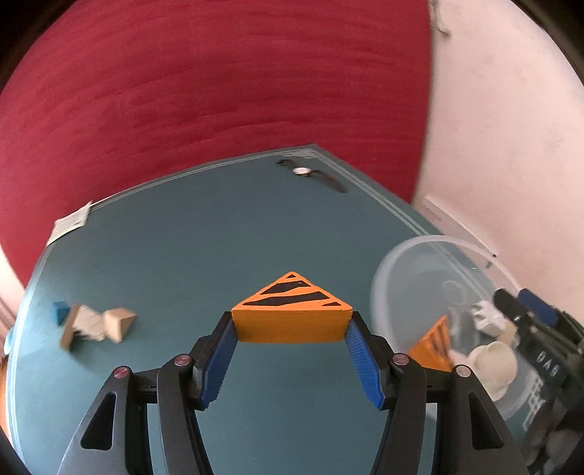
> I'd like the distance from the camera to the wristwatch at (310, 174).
It's roughly 418 mm from the lens.
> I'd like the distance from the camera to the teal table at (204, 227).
It's roughly 309 mm from the lens.
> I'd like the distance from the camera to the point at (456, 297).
It's roughly 211 mm from the lens.
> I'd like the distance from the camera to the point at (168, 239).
It's roughly 292 mm from the lens.
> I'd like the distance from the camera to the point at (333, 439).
It's roughly 127 mm from the lens.
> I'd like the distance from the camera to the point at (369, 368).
It's roughly 76 mm from the lens.
